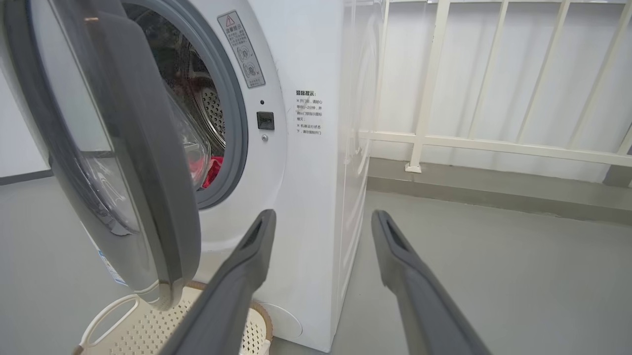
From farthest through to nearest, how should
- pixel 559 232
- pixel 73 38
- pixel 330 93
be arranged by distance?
pixel 559 232 > pixel 330 93 > pixel 73 38

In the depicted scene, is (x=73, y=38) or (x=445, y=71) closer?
(x=73, y=38)

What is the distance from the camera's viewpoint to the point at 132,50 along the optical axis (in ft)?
0.475

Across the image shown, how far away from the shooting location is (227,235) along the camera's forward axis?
0.411 meters

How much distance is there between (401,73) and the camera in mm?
916

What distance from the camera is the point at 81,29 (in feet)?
0.407

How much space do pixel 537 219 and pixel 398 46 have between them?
0.808 m

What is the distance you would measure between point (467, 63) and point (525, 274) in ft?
2.404

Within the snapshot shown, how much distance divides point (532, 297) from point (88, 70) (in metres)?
0.861

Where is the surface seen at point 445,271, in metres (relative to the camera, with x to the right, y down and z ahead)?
(0.360, 0.261, 0.638)

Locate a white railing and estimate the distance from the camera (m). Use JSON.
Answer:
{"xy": [493, 142], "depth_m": 0.936}

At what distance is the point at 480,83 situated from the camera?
895 mm

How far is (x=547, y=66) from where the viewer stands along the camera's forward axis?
2.596 feet

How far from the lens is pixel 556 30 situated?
0.741 meters

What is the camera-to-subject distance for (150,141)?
153 millimetres

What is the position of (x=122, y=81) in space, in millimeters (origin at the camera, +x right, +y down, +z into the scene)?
(-111, -56, 138)

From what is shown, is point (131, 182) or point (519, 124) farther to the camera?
point (519, 124)

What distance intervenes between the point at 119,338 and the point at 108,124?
0.479m
